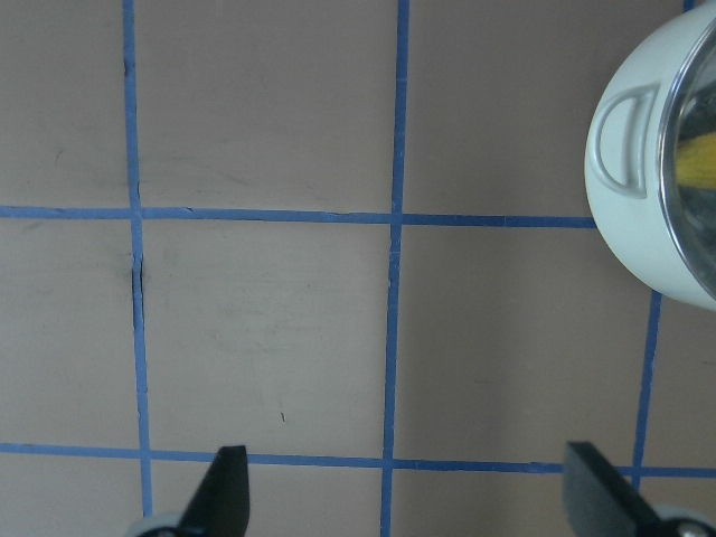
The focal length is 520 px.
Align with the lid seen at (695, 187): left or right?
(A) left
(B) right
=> (B) right
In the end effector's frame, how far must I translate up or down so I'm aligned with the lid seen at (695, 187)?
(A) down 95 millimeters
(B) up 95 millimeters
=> (B) up 95 millimeters
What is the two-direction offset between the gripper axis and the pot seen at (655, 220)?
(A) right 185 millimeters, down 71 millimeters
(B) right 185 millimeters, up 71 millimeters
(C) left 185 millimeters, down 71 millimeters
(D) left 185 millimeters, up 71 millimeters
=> (B) right 185 millimeters, up 71 millimeters
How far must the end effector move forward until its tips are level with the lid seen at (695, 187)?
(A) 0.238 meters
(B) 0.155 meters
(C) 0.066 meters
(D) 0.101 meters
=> (A) 0.238 meters
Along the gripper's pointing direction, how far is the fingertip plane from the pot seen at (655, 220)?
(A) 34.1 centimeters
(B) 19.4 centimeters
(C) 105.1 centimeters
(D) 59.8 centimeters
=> (B) 19.4 centimeters
